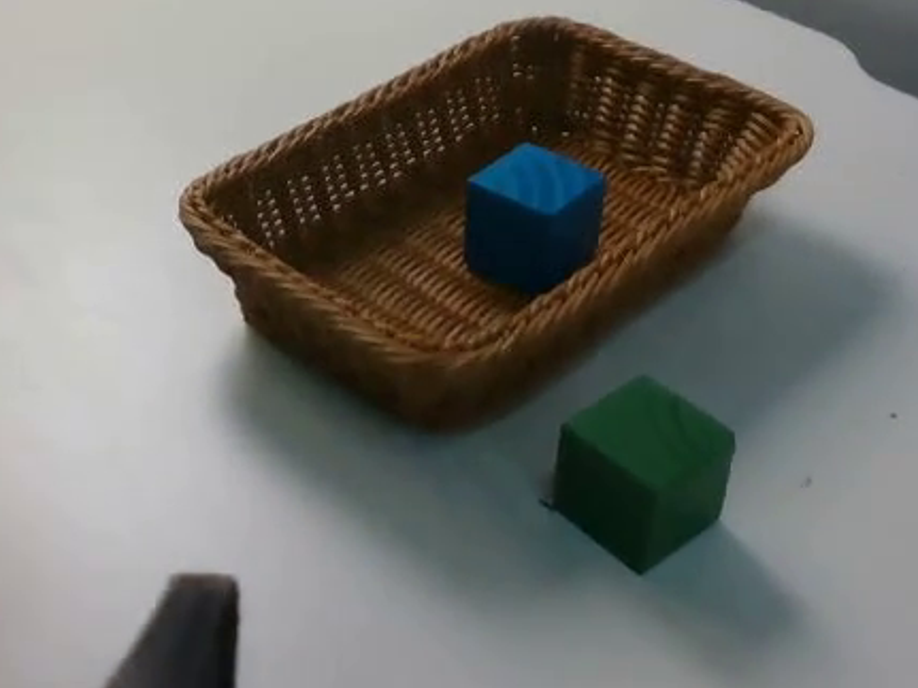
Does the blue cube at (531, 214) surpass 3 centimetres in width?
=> Yes
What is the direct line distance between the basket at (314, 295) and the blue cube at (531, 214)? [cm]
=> Roughly 12.3 centimetres
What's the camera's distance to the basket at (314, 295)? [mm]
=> Roughly 564 millimetres
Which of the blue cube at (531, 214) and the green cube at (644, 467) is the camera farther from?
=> The blue cube
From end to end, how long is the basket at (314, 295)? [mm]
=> Roughly 292 millimetres
